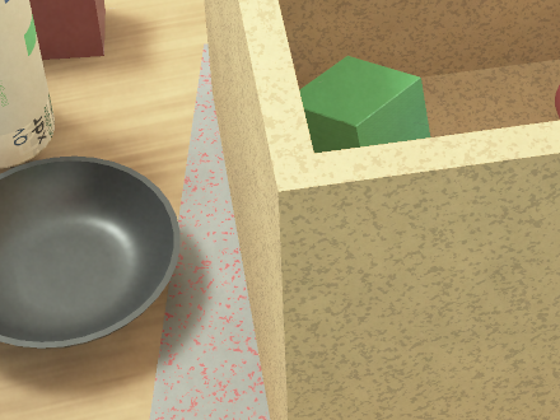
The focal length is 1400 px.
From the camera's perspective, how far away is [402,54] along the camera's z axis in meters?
0.71

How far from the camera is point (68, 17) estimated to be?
72.4 centimetres

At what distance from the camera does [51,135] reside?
0.70 metres

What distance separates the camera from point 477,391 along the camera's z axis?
491 millimetres

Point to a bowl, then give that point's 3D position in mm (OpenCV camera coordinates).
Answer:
(57, 252), at (-103, 20, 656)

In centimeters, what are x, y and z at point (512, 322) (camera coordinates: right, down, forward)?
(7.6, 3.7, 46.1)

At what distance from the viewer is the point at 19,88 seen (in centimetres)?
66.0

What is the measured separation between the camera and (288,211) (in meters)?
0.40

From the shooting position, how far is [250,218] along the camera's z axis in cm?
54.5

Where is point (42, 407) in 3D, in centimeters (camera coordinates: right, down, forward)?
(-10.2, 8.5, 60.9)

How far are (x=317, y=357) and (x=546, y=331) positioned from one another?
3.06 inches

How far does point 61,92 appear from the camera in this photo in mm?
730
